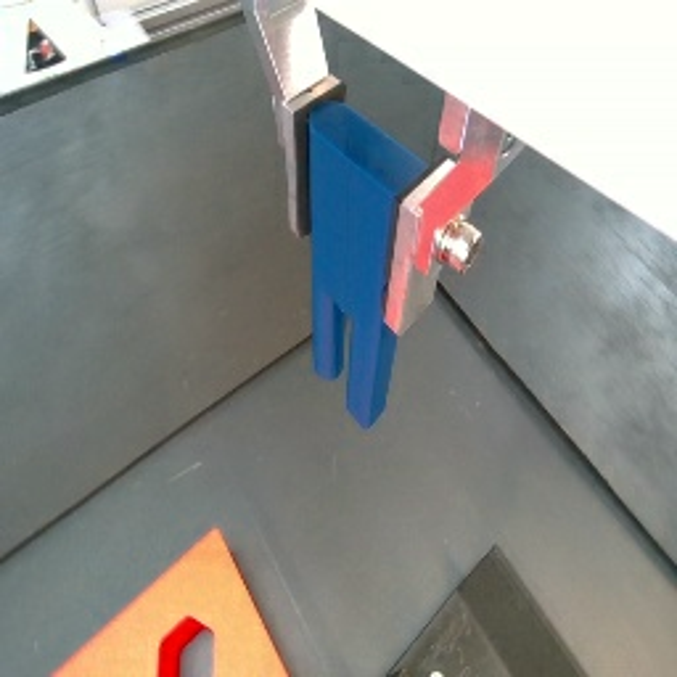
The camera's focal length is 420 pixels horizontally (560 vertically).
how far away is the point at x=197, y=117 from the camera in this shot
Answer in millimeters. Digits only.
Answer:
328
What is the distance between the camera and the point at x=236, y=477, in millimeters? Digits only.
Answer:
342
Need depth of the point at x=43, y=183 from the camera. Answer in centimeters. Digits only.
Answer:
28.7
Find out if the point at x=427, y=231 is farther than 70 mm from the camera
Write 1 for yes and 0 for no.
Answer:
1
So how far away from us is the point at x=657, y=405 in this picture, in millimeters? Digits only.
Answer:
327
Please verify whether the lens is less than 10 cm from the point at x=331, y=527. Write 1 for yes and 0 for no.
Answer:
0
